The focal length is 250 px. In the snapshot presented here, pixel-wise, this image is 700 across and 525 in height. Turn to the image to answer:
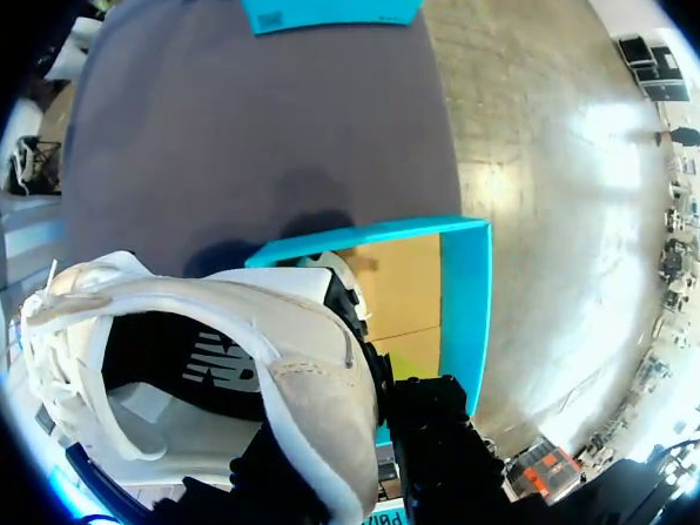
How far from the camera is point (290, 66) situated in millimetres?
321

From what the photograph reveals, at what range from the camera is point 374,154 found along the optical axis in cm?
37.8

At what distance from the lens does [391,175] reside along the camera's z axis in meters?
0.390

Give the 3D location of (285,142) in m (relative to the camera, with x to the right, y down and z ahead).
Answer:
(-0.106, -0.193, 0.358)

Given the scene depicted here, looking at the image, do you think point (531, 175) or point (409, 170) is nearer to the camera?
point (409, 170)

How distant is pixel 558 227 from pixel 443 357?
168.4 centimetres

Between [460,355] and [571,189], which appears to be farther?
[571,189]

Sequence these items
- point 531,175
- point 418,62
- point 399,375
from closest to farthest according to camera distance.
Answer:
point 418,62 < point 399,375 < point 531,175

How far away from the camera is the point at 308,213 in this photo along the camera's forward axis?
39.0 cm

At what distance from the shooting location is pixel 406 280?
428mm

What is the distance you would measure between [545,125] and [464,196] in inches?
38.49

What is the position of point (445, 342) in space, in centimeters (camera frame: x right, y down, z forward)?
(18.7, 15.9, 44.6)

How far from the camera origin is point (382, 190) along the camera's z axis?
39.4cm

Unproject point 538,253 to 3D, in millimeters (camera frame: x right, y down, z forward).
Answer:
(1323, -68, 1377)

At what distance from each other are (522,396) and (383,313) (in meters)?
2.447

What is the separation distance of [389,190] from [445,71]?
126.1 centimetres

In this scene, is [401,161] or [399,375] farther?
[399,375]

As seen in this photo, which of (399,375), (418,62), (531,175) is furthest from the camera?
(531,175)

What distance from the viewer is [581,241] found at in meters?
1.417

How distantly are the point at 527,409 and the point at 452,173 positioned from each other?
2922mm

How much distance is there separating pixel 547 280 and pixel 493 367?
803 mm

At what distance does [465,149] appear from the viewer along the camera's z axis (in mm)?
1161

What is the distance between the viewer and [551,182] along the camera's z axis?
1258 millimetres
